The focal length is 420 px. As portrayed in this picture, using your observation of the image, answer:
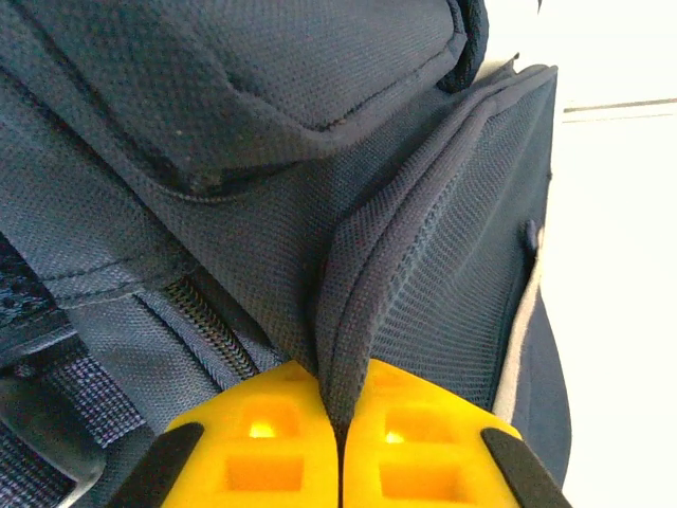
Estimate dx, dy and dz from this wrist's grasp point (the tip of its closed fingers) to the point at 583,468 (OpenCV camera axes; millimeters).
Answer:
(345, 274, 480)

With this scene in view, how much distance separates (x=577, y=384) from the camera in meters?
0.604

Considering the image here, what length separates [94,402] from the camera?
0.328 feet

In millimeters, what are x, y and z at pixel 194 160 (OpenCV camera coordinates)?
(-23, -15, 66)

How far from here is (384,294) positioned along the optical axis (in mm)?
77

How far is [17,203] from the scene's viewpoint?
0.225 feet

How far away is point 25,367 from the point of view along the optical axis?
0.300 ft

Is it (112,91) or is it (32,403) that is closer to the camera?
(112,91)

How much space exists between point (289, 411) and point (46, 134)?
2.33 inches

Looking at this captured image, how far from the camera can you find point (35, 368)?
3.66 inches

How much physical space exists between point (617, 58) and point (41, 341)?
27.93 inches

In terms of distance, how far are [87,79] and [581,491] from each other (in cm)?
72.9

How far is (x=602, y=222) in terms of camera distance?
2.084 ft

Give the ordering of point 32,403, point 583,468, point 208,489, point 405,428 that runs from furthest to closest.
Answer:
1. point 583,468
2. point 32,403
3. point 405,428
4. point 208,489

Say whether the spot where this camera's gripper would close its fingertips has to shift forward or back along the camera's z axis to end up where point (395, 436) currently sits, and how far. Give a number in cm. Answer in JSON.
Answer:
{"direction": "back", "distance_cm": 2.5}

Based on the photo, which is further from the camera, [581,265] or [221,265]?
[581,265]

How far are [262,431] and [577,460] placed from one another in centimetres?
67.6

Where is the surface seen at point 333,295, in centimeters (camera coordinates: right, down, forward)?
(-0.1, 0.8, 8.0)

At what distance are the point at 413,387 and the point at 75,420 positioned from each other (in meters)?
0.082

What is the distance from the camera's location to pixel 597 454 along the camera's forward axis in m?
0.570

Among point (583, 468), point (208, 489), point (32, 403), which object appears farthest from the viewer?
point (583, 468)

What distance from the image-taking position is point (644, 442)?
54.3 cm

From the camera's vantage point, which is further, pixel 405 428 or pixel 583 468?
pixel 583 468

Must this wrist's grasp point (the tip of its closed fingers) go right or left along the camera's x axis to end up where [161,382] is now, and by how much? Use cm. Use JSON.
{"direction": "left", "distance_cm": 4.1}

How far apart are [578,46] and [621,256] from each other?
30.7 cm

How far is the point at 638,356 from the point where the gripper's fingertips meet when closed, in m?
0.642

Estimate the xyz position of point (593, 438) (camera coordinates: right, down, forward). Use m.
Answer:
(0.362, 0.263, 0.577)
